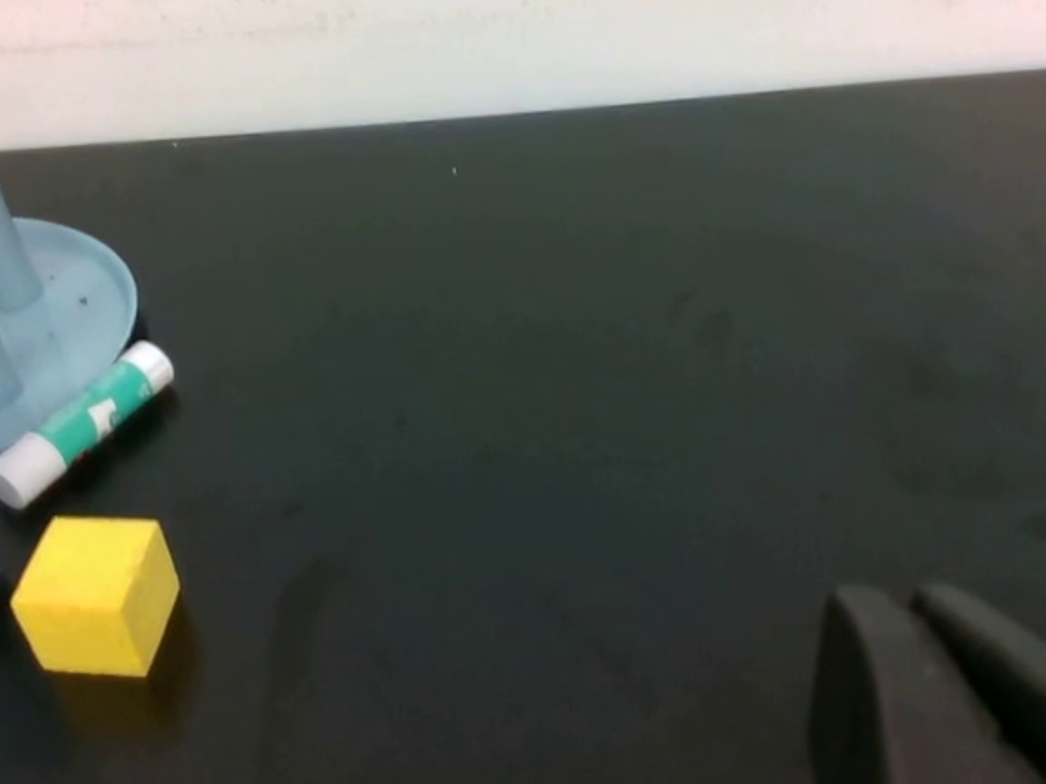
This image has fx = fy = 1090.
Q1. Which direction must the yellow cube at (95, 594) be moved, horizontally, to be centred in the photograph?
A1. Right

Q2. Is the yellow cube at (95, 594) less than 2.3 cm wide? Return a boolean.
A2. False

